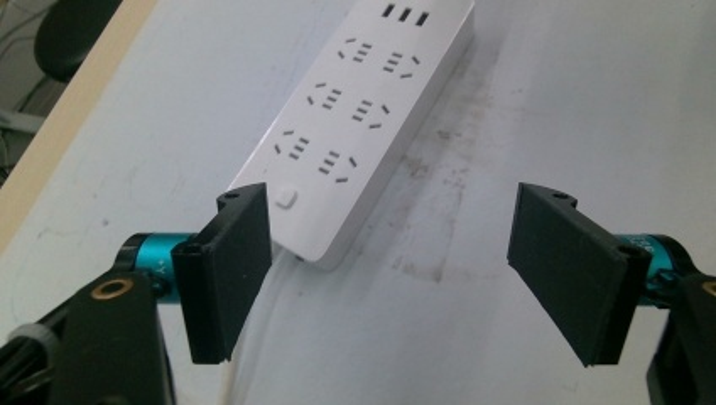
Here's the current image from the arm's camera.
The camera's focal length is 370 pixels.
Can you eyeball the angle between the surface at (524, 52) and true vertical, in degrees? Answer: 90
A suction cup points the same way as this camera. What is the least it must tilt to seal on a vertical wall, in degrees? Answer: 65
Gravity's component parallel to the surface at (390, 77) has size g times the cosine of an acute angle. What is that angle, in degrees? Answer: 89
